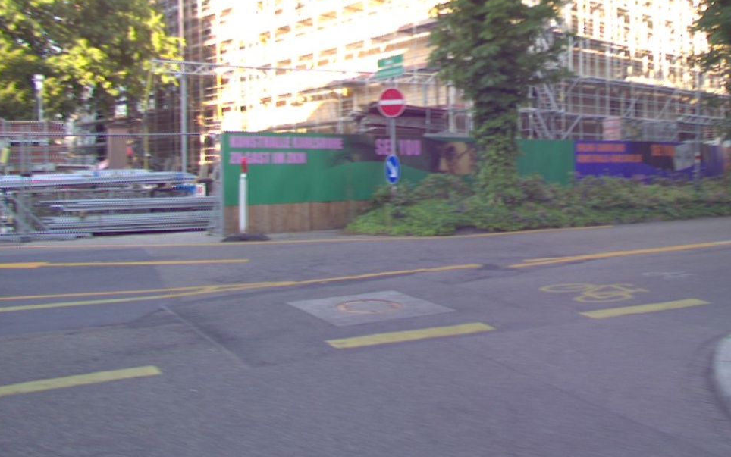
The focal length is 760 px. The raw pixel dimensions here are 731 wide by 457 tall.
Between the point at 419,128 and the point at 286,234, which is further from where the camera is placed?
the point at 419,128

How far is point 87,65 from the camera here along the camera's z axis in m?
43.3

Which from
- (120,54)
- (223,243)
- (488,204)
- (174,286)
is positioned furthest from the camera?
(120,54)

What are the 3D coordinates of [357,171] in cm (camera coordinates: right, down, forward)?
(-14, -126, 1709)

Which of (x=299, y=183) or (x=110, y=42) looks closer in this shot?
(x=299, y=183)

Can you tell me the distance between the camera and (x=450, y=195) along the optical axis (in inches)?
646

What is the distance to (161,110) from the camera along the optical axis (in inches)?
2481

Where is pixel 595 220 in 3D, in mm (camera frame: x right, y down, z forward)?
(5098, -159, 16301)

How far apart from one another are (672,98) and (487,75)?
36894mm

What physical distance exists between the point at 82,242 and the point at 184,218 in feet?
8.46

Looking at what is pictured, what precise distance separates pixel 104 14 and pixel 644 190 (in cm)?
3755

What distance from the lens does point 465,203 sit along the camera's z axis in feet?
50.0

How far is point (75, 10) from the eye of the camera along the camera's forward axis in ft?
139

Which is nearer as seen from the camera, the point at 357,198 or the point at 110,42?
the point at 357,198

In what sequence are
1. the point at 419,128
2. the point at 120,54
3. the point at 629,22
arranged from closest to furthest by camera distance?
the point at 419,128 < the point at 629,22 < the point at 120,54

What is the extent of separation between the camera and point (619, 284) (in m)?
9.04

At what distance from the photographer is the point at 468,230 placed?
14773mm

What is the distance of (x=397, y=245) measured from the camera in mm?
13180

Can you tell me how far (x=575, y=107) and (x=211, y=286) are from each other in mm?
36220

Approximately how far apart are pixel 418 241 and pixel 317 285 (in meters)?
4.90

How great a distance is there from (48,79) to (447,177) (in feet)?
111

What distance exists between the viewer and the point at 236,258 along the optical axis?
11879 millimetres

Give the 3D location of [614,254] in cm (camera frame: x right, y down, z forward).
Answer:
(398, 41, 1180)
